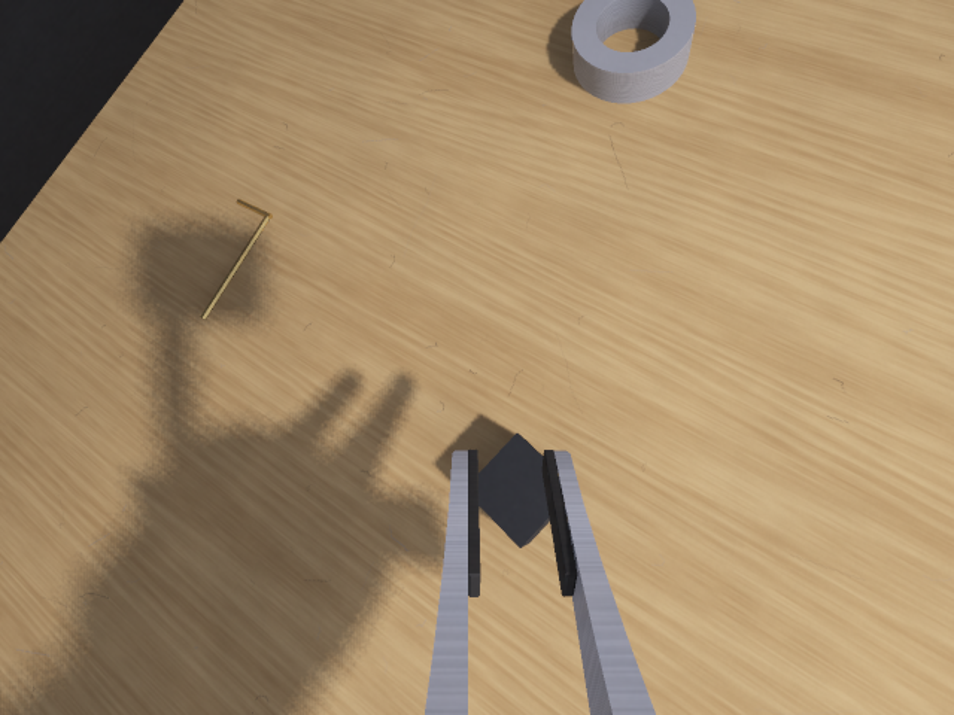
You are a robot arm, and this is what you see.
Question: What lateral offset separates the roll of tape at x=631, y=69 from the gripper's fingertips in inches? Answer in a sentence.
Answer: Measured left/right from the fingertips, the roll of tape sits 2.5 in right.

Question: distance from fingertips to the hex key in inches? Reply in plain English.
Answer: Straight-line range from the fingertips to the hex key: 8.4 in.

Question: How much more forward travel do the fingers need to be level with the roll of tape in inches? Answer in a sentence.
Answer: In the gripper's forward direction, the gap from the tips to the roll of tape measures 6.9 in.

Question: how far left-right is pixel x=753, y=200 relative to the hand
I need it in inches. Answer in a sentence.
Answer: The left/right displacement of pixel x=753, y=200 relative to the tool tip is 4.4 in right.

